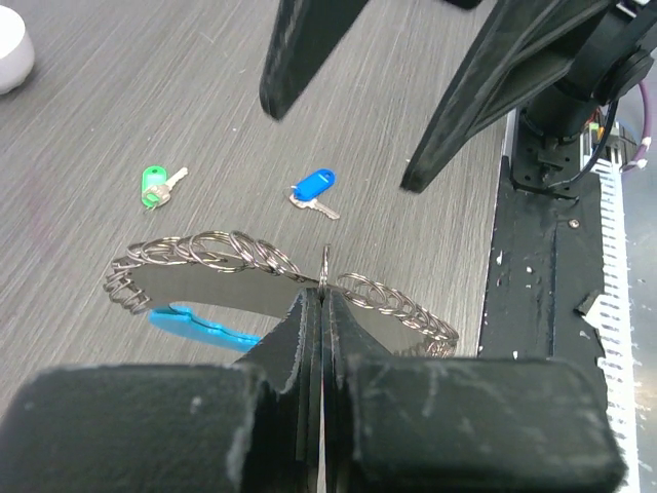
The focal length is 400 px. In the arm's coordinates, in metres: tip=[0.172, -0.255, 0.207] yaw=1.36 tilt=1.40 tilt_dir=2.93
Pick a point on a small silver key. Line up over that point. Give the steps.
Small silver key: at (158, 194)
Spot straight below the gripper: (318, 394)
Gap right in the picture ≈ -0.157 m
Gap up in the picture ≈ 0.182 m
Picture right, in the arm's axes = (cos(yaw), sin(yaw)) = (cos(1.36), sin(1.36)) = (0.209, 0.978)
Picture up, in the arm's axes = (-sin(yaw), cos(yaw)) = (-0.978, 0.209)
Move = gap right * picture right + gap up * picture up = -0.157 * (0.209, 0.978) + 0.182 * (-0.978, 0.209) = (-0.211, -0.116) m
Target = tip + move = (0.172, -0.255) + (-0.211, -0.116) = (-0.039, -0.371) m
Distance to move = sqrt((-0.211)^2 + (-0.116)^2) = 0.241 m
Lined up to begin with (within 0.02 m)? 0.241 >= 0.02, so no
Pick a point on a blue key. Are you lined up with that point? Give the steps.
Blue key: at (309, 189)
Spot straight below the gripper: (318, 394)
Gap right in the picture ≈ -0.012 m
Gap up in the picture ≈ 0.193 m
Picture right, in the arm's axes = (cos(yaw), sin(yaw)) = (cos(1.36), sin(1.36)) = (0.209, 0.978)
Picture up, in the arm's axes = (-sin(yaw), cos(yaw)) = (-0.978, 0.209)
Move = gap right * picture right + gap up * picture up = -0.012 * (0.209, 0.978) + 0.193 * (-0.978, 0.209) = (-0.191, 0.029) m
Target = tip + move = (0.172, -0.255) + (-0.191, 0.029) = (-0.019, -0.226) m
Distance to move = sqrt((-0.191)^2 + 0.029^2) = 0.193 m
Lined up (within 0.02 m)? 0.193 >= 0.02, so no
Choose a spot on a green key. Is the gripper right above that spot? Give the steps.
Green key: at (154, 175)
Spot straight below the gripper: (318, 394)
Gap right in the picture ≈ -0.166 m
Gap up in the picture ≈ 0.207 m
Picture right, in the arm's axes = (cos(yaw), sin(yaw)) = (cos(1.36), sin(1.36)) = (0.209, 0.978)
Picture up, in the arm's axes = (-sin(yaw), cos(yaw)) = (-0.978, 0.209)
Move = gap right * picture right + gap up * picture up = -0.166 * (0.209, 0.978) + 0.207 * (-0.978, 0.209) = (-0.237, -0.119) m
Target = tip + move = (0.172, -0.255) + (-0.237, -0.119) = (-0.065, -0.374) m
Distance to move = sqrt((-0.237)^2 + (-0.119)^2) = 0.265 m
Lined up (within 0.02 m)? 0.265 >= 0.02, so no
